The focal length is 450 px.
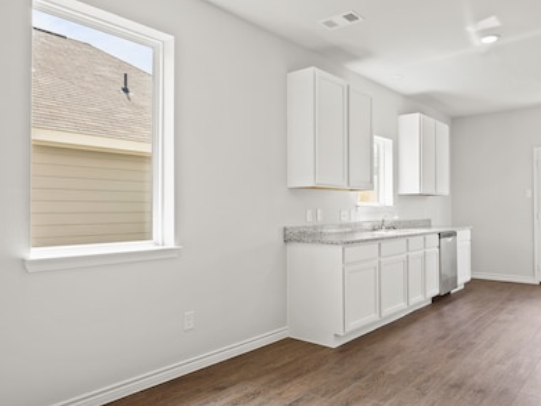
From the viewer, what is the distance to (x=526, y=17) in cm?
348

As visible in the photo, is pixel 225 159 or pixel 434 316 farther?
pixel 434 316

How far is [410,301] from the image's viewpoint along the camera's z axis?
459cm

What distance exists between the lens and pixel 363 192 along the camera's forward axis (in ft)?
17.4

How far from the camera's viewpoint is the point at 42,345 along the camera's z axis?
99.8 inches

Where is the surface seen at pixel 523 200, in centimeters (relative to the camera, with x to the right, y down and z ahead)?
(393, -3, 654)

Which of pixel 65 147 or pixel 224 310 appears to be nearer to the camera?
pixel 65 147

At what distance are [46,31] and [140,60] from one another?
599mm

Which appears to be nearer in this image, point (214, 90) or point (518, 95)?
point (214, 90)

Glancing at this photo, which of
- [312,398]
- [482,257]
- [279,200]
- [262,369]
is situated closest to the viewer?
[312,398]

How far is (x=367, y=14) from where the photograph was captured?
3.57 m

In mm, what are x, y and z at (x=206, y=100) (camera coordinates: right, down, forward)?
(-462, -762, 3419)

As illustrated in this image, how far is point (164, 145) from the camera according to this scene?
128 inches

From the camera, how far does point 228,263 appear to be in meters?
3.54

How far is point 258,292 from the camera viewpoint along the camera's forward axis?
12.4 ft

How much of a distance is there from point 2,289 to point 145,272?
2.64 feet

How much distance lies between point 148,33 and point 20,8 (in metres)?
0.80

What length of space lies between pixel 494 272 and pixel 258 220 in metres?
4.86

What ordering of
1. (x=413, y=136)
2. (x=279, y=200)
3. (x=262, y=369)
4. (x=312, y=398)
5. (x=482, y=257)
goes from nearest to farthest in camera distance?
(x=312, y=398) → (x=262, y=369) → (x=279, y=200) → (x=413, y=136) → (x=482, y=257)

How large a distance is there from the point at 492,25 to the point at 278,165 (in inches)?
85.7

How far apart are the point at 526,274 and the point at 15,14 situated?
6879 mm

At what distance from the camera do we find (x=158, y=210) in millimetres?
3230

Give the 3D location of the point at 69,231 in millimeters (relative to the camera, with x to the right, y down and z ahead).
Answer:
(-1195, 174, 2839)
